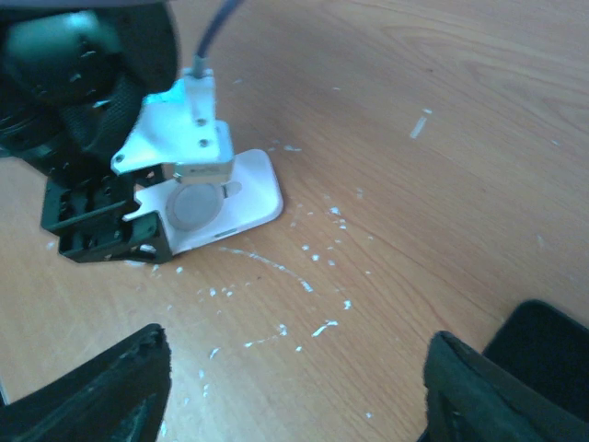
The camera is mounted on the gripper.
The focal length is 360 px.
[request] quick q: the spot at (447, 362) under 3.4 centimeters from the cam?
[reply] nope
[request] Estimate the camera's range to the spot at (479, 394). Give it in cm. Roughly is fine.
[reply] 7 centimeters
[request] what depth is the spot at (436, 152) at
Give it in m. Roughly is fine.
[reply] 0.30 meters
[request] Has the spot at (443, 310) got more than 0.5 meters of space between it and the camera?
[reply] nope
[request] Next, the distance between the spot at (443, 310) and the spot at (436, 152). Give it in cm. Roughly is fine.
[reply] 13 centimeters
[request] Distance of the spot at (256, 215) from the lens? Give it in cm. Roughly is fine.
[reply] 31 centimeters
